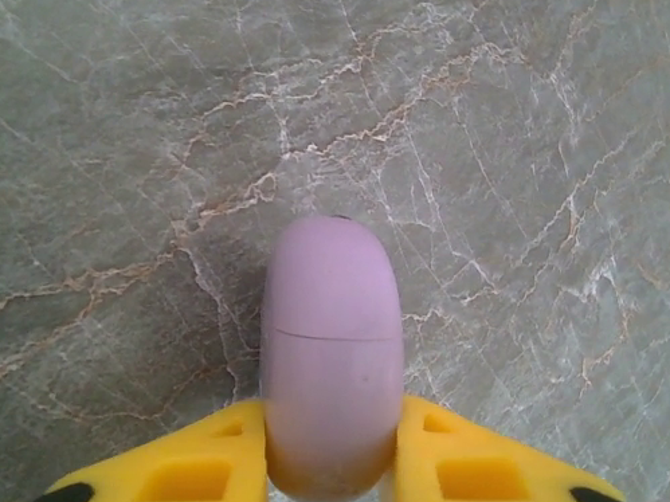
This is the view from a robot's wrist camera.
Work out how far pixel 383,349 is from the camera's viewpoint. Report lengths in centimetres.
I'd say 7.5 cm.
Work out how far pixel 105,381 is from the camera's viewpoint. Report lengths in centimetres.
I'd say 10.1 cm.
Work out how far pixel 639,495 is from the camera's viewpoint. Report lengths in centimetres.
I'd say 20.1 cm.
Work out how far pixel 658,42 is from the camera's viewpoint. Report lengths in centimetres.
I'd say 23.1 cm.
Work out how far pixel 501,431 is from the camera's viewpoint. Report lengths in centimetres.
I'd say 16.1 cm.
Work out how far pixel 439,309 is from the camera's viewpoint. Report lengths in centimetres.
I'd say 15.0 cm.
